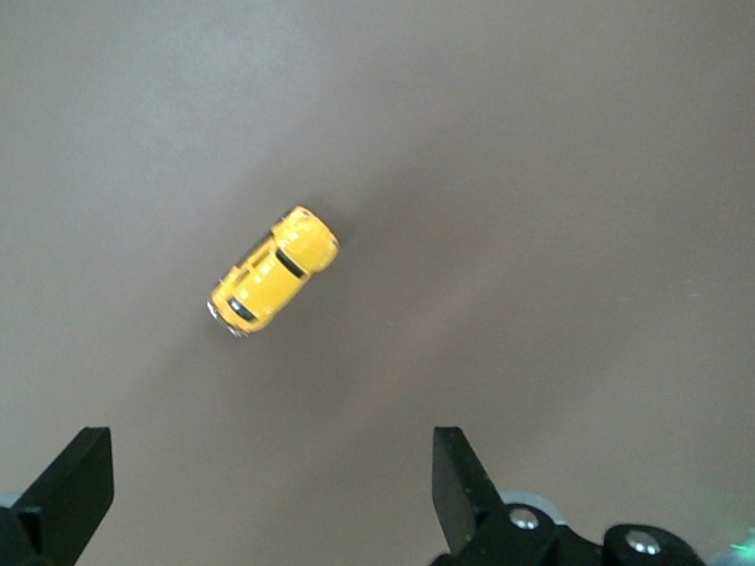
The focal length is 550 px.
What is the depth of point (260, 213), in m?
0.423
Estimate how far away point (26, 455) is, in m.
0.439
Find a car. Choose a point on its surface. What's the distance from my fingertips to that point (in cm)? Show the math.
Where the fingertips would meet: pixel (273, 440), depth ~ 16.4 cm
Car: pixel (273, 271), depth ~ 39.9 cm
Ahead = object depth - fingertip depth = 39.9 - 16.4 = 23.5 cm
Right of the fingertips ~ -1.5 cm
Down from the fingertips ~ -3.4 cm
Total distance = sqrt(ahead**2 + right**2 + down**2) = sqrt(23.5**2 + (-1.5)**2 + (-3.4)**2) = 23.8 cm
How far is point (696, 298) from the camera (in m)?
0.467
